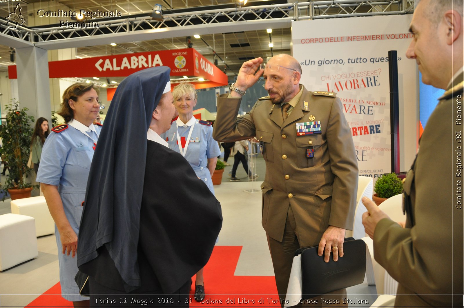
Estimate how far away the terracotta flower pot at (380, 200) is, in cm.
374.8
